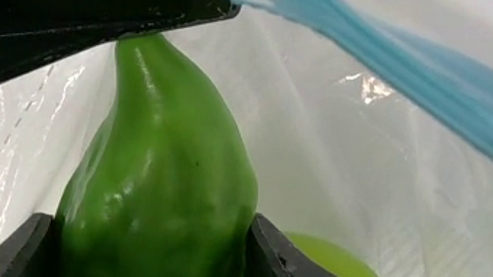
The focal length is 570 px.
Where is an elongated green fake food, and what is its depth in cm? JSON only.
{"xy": [157, 208], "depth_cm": 11.7}
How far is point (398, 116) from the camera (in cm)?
24.9
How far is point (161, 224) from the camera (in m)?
0.118
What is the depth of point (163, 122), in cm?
11.9
